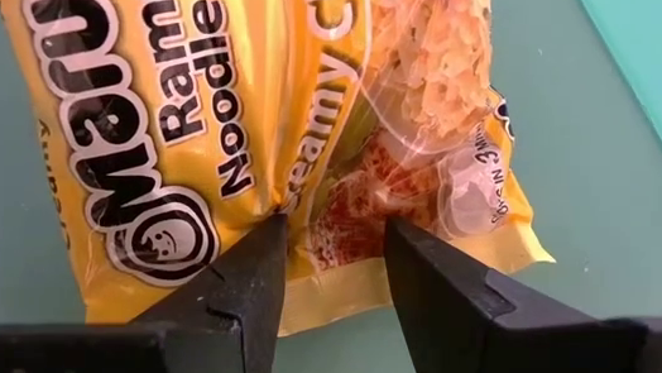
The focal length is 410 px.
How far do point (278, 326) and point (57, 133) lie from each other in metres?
0.061

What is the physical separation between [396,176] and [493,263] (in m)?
0.034

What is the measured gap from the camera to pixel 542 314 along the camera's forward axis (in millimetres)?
64

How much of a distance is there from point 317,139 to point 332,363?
2.98 inches

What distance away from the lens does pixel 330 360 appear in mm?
128

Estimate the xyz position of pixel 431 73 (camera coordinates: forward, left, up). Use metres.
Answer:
(0.089, -0.021, 0.024)

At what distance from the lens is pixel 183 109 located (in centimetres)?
7.3

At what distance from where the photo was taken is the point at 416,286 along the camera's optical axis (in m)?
0.088

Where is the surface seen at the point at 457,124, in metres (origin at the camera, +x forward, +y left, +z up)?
(0.095, -0.029, 0.014)

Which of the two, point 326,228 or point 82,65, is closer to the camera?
point 82,65

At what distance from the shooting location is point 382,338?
0.432ft

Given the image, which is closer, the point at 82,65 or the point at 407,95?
the point at 82,65

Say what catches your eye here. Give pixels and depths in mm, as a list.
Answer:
- yellow noodle packet [270, 94]: 81 mm

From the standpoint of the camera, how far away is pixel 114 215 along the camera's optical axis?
0.076m

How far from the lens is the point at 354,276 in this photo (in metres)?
0.105

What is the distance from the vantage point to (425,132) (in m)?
0.093

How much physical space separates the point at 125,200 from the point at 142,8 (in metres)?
0.034
